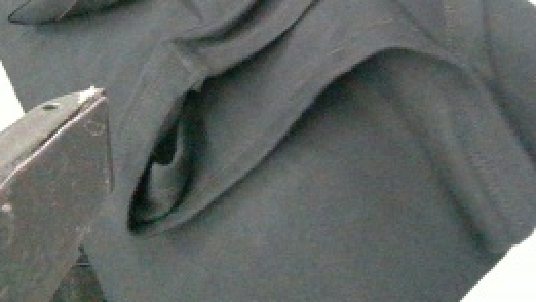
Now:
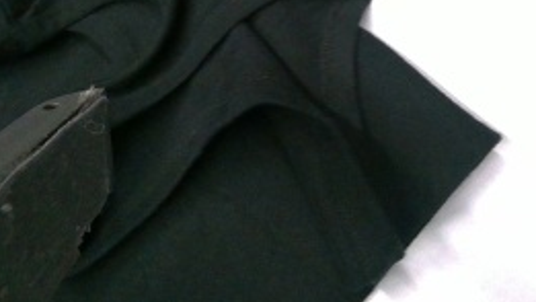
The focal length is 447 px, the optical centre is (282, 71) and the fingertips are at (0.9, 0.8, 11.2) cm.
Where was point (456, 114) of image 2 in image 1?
out of view
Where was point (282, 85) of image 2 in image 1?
[408, 29]
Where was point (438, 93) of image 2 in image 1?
out of view
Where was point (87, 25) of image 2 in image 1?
out of view
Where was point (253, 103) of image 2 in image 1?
[378, 48]
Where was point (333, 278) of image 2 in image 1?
[463, 238]
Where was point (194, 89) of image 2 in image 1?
[299, 37]
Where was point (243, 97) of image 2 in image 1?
[364, 42]
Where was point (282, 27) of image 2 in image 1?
out of view
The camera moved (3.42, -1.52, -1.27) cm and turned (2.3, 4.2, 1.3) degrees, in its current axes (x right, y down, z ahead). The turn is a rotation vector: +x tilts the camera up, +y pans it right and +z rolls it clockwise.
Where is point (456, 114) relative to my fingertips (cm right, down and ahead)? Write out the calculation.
In image 1: out of view, so can't triangulate
Depth ≈ 17.8 cm
Right of the camera = (x - centre x) * depth / focal length = (456 - 282) * 17.8 / 447 = 6.9 cm
Down from the camera = (y - centre y) * depth / focal length = (114 - 71) * 17.8 / 447 = 1.7 cm
Offset = (right, down, depth) - fingertips = (6.9, 1.7, 17.8) - (0.9, 0.8, 11.2) = (6.0, 0.9, 6.6) cm
Between the fingers? no
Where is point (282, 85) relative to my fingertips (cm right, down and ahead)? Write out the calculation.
In image 1: (408, 29)
Lens distortion: small
Without the rotation = (408, 29) rotated by (-2.3, -4.2, -1.3) degrees = (372, 45)
Disparity in x = 372 - 282 = 90 px
Pixels from centre = 372 - 282 = 90 px
Depth = (focal length * move right - pixels from centre * move ahead) / disparity = (447 * 3.42 - 90 * (-1.27)) / 90 = (1528.74 - (-114.3)) / 90 = 1643.04 / 90 = 18.3 cm
Right of the camera = (x - centre x) * depth / focal length = (282 - 282) * 18.3 / 447 = 0.0 cm
Down from the camera = (y - centre y) * depth / focal length = (85 - 71) * 18.3 / 447 = 0.6 cm
Offset = (right, down, depth) - fingertips = (0.0, 0.6, 18.3) - (0.9, 0.8, 11.2) = (-0.9, -0.2, 7.1) cm
Between the fingers? no
